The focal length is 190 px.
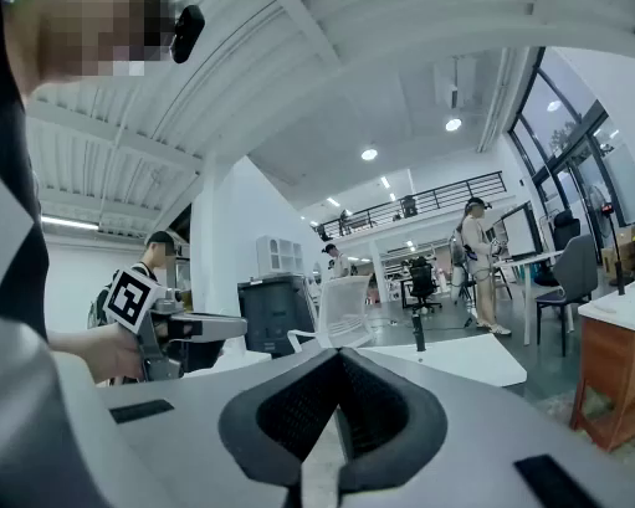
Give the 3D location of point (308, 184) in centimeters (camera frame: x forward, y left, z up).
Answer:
(749.0, 38.6, 285.1)

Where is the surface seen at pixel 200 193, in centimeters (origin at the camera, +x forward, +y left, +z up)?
(232.0, 159.1, 81.7)

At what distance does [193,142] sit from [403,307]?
4.97m

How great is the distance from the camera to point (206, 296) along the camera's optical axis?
1.60 metres

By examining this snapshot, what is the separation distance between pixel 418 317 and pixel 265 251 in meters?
2.77

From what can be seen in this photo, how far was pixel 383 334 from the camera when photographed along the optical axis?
8.700 ft

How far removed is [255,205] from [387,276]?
495.4 cm

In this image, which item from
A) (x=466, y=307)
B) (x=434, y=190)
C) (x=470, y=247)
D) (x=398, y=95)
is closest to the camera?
(x=470, y=247)

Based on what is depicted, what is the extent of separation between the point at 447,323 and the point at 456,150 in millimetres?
6153

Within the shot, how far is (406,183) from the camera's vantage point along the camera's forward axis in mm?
6757

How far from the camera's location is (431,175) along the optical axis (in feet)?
18.80

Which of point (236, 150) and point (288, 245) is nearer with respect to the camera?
point (236, 150)

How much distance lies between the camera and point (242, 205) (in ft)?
10.20

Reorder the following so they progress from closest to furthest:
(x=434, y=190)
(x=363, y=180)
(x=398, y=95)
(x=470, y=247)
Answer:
(x=470, y=247)
(x=398, y=95)
(x=434, y=190)
(x=363, y=180)

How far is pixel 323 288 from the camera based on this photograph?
43.33 inches

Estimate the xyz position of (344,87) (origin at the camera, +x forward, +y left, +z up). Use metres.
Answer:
(1.278, -0.195, 1.411)

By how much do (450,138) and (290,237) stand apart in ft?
21.12

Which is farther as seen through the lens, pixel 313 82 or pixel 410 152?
pixel 410 152

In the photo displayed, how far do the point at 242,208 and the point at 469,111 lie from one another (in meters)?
6.84

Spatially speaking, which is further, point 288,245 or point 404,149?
point 404,149

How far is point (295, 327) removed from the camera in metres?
1.58

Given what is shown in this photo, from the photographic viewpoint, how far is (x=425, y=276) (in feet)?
11.76

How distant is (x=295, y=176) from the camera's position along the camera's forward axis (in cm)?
705.3
